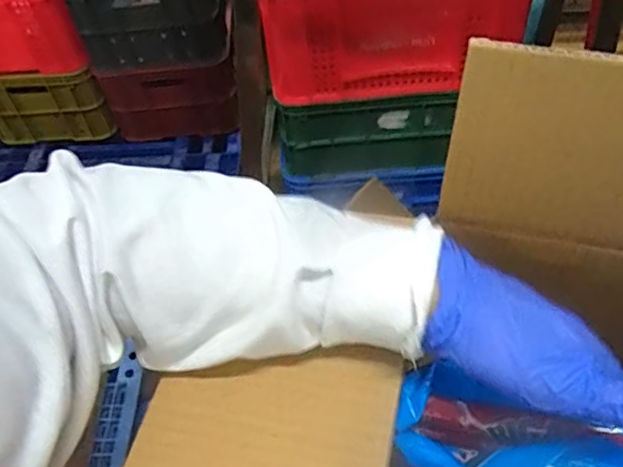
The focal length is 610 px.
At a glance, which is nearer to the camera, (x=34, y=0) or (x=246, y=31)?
(x=34, y=0)

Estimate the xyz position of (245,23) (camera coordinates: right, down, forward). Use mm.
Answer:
(-165, -525, 1519)

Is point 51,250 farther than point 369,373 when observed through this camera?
No

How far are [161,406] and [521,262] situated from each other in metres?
0.233

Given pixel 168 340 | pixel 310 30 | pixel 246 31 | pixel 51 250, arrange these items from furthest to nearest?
pixel 246 31, pixel 310 30, pixel 168 340, pixel 51 250

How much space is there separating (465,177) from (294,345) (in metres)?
0.133

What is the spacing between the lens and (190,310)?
27.7cm

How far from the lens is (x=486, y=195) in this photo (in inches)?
13.68

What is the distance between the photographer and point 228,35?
5.000 feet

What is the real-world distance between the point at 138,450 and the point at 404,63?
105.8 centimetres

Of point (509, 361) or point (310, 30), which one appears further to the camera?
point (310, 30)

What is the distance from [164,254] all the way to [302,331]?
7.9 centimetres

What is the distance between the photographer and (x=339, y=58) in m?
1.187

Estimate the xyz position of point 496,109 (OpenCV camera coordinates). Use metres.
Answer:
(0.091, -0.061, 0.300)

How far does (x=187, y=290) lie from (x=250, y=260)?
0.032 metres

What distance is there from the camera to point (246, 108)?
1359 millimetres

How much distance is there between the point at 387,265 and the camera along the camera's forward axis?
0.266 m

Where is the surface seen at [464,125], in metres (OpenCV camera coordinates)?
(0.078, -0.055, 0.311)

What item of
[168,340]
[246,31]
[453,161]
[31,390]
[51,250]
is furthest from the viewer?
[246,31]

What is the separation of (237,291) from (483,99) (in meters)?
0.150

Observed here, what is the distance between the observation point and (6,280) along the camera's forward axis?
0.237 meters

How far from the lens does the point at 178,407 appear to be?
1.039ft

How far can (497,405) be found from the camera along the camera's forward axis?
32.9cm
